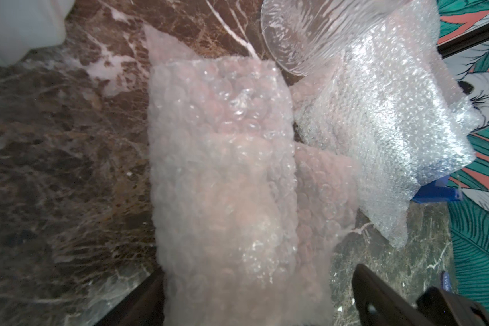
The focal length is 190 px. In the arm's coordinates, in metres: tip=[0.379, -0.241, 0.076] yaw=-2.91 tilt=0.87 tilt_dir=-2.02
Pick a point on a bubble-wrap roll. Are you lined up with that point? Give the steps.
Bubble-wrap roll: pixel (223, 177)
Where the gripper would land if it went straight down: (215, 251)
Offset right in the image: about -0.024 m, ignoring height (the point only appears right of the landing spot because of the viewpoint)
Offset up in the image: about 0.044 m
Image right, in the arm's axes = (cos(yaw), sin(yaw)) = (cos(-2.91), sin(-2.91)) = (-0.973, -0.230)
Image up, in the arm's axes = (-sin(yaw), cos(yaw)) = (0.230, -0.973)
Move = offset right * image right + offset up * image up = -0.024 * (-0.973, -0.230) + 0.044 * (0.230, -0.973) = (0.033, -0.037) m
Target = tip + move = (0.379, -0.241) + (0.033, -0.037) = (0.412, -0.278) m
Length of the move = sqrt(0.033^2 + (-0.037)^2) = 0.050 m
Lined up (within 0.02 m)? 0.050 >= 0.02, so no
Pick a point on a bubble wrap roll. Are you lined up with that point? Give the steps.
Bubble wrap roll: pixel (384, 109)
Where the gripper would land if it went straight down: (215, 251)
Offset right in the image: about 0.247 m
Offset up in the image: about 0.156 m
Image right, in the arm's axes = (cos(yaw), sin(yaw)) = (cos(-2.91), sin(-2.91)) = (-0.973, -0.230)
Image up, in the arm's axes = (-sin(yaw), cos(yaw)) = (0.230, -0.973)
Move = offset right * image right + offset up * image up = 0.247 * (-0.973, -0.230) + 0.156 * (0.230, -0.973) = (-0.204, -0.209) m
Target = tip + move = (0.379, -0.241) + (-0.204, -0.209) = (0.175, -0.450) m
Length of the move = sqrt((-0.204)^2 + (-0.209)^2) = 0.292 m
Lined up (within 0.02 m)? 0.292 >= 0.02, so no
